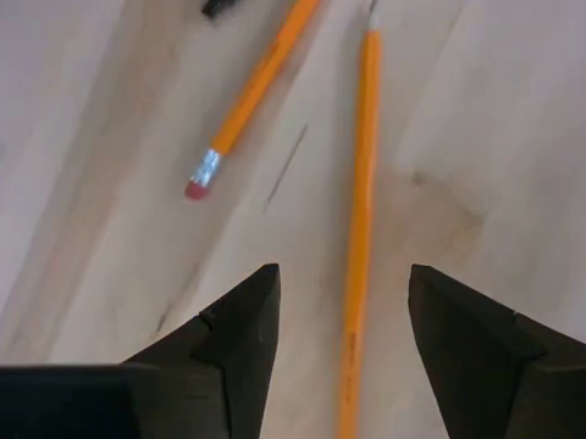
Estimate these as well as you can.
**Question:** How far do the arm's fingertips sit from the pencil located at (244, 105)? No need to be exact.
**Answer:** 8 centimeters.

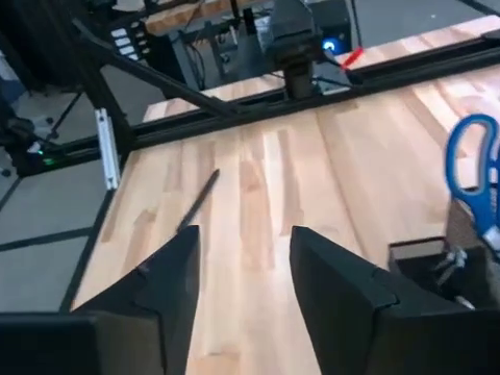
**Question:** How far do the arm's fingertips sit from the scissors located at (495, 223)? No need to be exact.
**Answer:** 27 centimeters.

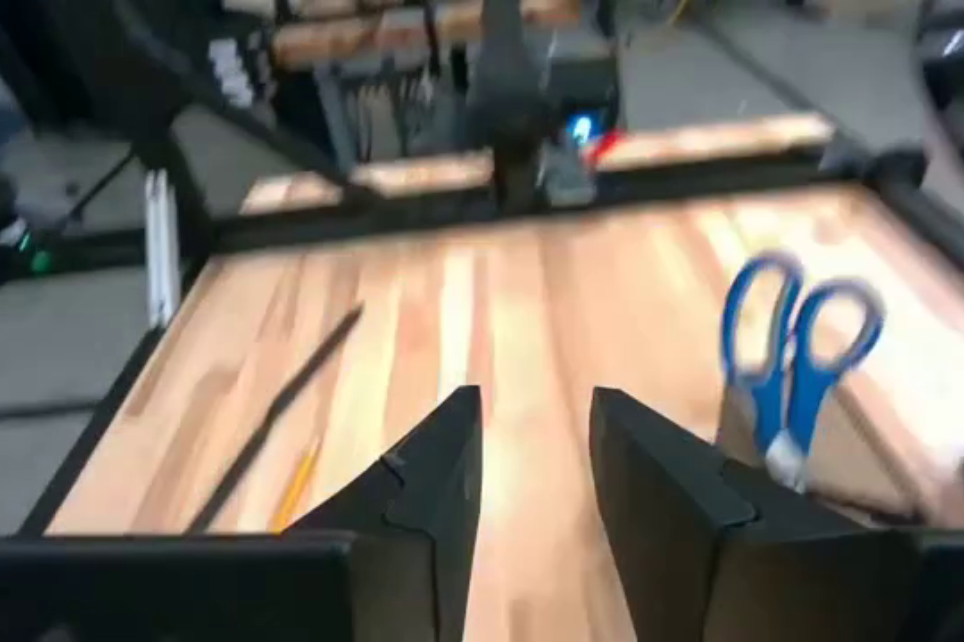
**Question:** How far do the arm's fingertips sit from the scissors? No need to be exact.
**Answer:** 23 centimeters.

